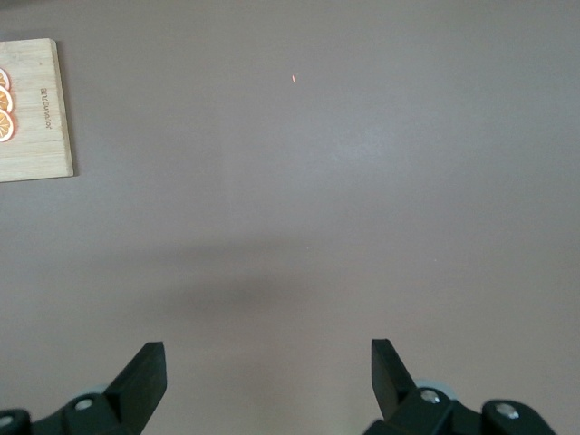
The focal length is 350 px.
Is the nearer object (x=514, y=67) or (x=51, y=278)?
(x=514, y=67)

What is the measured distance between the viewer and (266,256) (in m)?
0.65

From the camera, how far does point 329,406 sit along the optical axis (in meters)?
0.68

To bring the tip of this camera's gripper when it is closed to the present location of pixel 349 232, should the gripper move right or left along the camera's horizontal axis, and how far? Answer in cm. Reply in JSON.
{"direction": "right", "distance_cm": 11.5}

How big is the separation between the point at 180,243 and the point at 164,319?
0.500ft

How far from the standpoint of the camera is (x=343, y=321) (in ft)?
2.16

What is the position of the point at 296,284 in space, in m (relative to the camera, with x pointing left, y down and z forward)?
(-0.008, 0.121, 0.654)

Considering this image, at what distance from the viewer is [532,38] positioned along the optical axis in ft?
1.96

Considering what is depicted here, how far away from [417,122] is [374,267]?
0.27 m

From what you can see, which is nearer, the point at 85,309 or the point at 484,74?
the point at 484,74

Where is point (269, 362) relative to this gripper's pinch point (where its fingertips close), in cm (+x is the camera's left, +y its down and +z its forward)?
(3.3, 21.5, 50.8)

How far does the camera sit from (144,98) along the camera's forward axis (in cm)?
62.4

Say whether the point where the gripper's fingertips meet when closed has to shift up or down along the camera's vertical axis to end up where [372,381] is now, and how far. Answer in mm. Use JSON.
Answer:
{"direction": "down", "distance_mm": 20}

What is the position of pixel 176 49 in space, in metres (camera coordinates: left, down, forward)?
(0.204, -0.299, 0.614)

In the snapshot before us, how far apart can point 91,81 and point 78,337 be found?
19.05 inches

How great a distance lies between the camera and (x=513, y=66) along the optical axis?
0.60 metres

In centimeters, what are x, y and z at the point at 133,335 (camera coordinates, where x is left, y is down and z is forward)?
(30.6, 22.5, 67.2)

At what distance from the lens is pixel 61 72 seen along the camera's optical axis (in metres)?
0.62

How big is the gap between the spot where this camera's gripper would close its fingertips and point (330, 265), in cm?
49.2

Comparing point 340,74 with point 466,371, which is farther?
point 466,371

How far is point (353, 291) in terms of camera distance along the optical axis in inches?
25.71

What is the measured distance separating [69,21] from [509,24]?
767mm

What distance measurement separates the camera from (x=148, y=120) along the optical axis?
62.8cm

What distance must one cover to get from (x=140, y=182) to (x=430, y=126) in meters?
0.53

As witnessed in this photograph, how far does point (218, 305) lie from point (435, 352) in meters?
0.42
